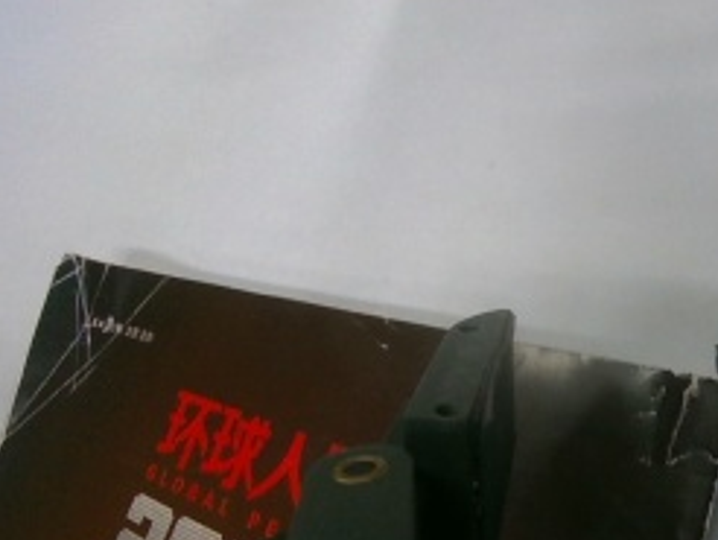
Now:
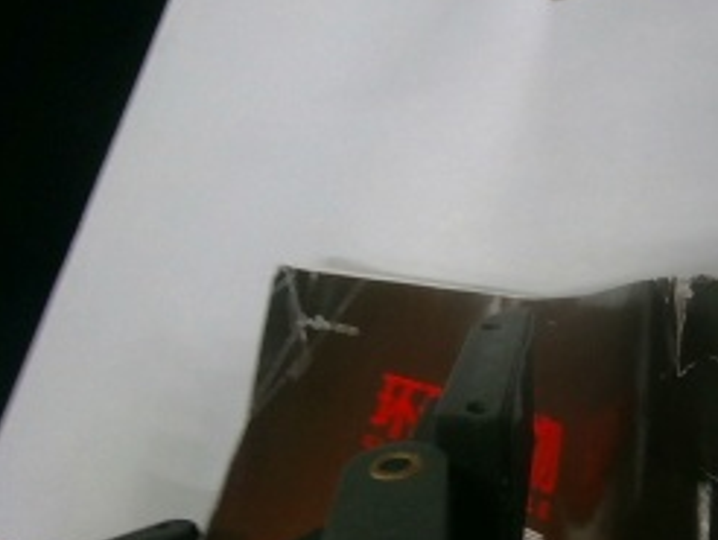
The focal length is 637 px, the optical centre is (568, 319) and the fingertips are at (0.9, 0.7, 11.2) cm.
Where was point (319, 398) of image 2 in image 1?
[99, 416]
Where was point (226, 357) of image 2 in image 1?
out of view
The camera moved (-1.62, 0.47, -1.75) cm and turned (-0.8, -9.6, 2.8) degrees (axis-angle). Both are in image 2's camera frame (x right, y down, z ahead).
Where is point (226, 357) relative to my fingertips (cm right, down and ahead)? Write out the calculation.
In image 1: out of view, so can't triangulate
Estimated depth ≈ 26.9 cm
Right of the camera ≈ -14.6 cm
Down from the camera ≈ 1.6 cm
From the fingertips = (right, down, depth) − fingertips = (-14.6, 1.6, 26.9) − (0.9, 0.7, 11.2) = (-15.5, 0.9, 15.7) cm
Between the fingers? no
